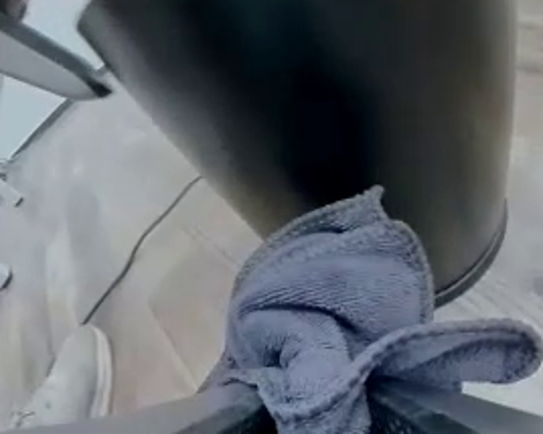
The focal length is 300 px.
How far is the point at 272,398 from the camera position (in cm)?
8.4

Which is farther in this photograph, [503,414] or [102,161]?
[102,161]

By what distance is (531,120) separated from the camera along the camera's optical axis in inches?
9.91

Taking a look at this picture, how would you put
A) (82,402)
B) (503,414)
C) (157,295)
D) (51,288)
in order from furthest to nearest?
1. (51,288)
2. (157,295)
3. (82,402)
4. (503,414)

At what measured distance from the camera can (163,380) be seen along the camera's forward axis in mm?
306

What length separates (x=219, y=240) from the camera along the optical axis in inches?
15.37

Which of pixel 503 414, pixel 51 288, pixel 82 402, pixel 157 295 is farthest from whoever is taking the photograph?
pixel 51 288

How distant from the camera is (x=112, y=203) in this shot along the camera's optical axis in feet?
2.091

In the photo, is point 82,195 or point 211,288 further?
point 82,195

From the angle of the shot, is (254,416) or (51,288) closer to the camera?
(254,416)

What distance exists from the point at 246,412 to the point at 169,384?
0.272 metres

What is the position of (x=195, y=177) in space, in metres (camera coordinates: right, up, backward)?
(-0.128, 0.066, -0.517)

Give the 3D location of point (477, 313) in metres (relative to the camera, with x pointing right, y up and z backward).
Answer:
(0.149, -0.072, -0.187)

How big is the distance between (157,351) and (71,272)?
34.9cm

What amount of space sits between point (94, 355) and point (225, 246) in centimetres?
22.0

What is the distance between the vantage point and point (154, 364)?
1.062 ft

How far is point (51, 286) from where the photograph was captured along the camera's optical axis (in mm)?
579

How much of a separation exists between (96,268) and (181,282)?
238mm

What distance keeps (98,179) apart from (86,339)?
0.541 meters

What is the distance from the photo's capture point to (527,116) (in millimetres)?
258

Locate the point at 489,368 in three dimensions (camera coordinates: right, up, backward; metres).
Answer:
(0.067, -0.048, -0.075)

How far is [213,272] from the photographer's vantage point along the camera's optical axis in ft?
1.187

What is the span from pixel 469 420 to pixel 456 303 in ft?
0.564
